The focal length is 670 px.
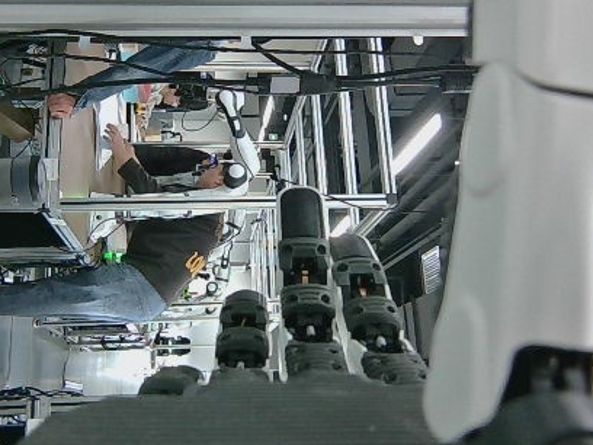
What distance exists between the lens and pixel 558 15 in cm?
7.3

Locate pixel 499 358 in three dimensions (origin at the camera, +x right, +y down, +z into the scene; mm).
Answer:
(21, 14, 73)

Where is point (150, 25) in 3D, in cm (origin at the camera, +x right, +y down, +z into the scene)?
(-11.2, -15.1, 50.6)

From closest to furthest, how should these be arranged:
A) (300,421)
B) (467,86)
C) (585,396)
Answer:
(585,396)
(300,421)
(467,86)

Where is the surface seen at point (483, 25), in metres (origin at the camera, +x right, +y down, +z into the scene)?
(0.022, -0.023, 0.081)

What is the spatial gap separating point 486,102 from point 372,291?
14.6cm

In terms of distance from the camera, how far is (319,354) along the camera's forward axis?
0.19 m

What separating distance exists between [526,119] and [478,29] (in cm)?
1.5

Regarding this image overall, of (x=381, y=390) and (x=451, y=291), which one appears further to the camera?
(x=381, y=390)

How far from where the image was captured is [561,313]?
71mm

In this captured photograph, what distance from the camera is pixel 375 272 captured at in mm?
222

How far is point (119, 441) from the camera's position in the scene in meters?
0.09

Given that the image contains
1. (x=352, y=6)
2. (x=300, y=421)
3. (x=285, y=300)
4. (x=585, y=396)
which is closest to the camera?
(x=585, y=396)

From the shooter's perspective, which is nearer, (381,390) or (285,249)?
(381,390)

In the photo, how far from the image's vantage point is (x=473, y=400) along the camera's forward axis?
76 mm

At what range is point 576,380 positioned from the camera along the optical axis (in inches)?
2.81

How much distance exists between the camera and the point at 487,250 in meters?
0.07

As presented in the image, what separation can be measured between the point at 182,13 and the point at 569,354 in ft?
1.58

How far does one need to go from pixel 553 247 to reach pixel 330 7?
48.5 centimetres

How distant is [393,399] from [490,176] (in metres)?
0.04

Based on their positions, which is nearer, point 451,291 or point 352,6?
point 451,291

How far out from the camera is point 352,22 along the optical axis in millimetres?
531

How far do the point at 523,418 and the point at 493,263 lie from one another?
0.02 metres
